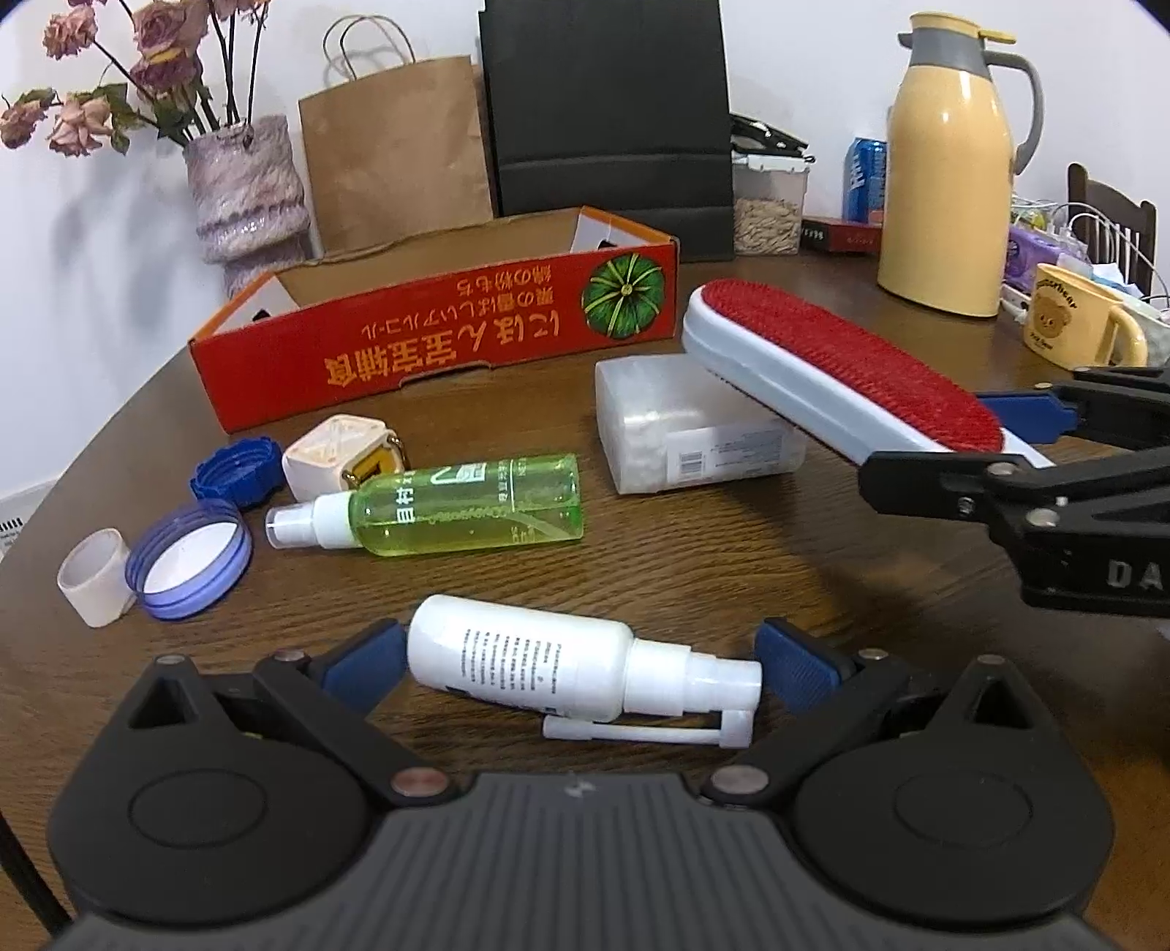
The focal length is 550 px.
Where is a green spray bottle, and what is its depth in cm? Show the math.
Pixel: (469, 505)
Edge pixels: (419, 469), (427, 555)
Size in pixels = √((427 - 419)² + (555 - 469)²) = 86 px
Physical size ≈ 3.2 cm
Distance from the camera = focal length · physical size / size in pixels = 550 · 3.2 / 86 = 20.5 cm
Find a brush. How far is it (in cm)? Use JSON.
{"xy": [842, 352], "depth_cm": 16.0}
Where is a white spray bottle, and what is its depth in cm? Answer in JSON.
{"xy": [527, 659], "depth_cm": 12.9}
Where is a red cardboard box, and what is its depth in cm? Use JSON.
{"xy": [439, 344], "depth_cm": 32.7}
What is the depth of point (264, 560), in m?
0.21
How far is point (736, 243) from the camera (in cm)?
57.6
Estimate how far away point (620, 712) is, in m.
0.13
